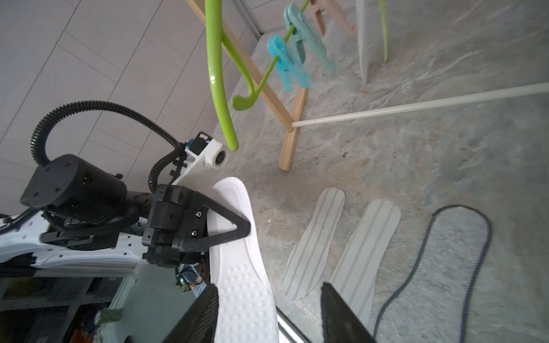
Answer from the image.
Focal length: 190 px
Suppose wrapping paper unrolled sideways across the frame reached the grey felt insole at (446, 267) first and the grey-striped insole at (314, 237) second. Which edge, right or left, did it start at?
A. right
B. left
A. right
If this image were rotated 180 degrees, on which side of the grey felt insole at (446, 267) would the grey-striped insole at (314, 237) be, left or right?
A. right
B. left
A. right
